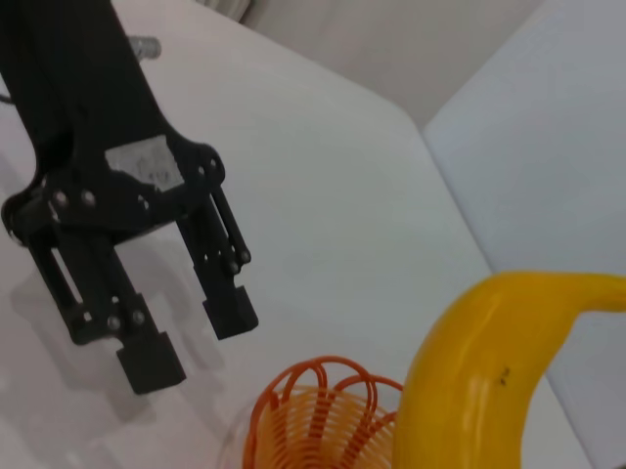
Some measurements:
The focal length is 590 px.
- depth at the point at 575,179 (millimeters): 499
- extra depth of the point at 539,131 over the point at 281,245 (millimeters): 173
- the point at 558,102 z distance from camera (millimeters): 529
- measured distance the point at 245,145 to the point at 539,131 (millimeters): 281
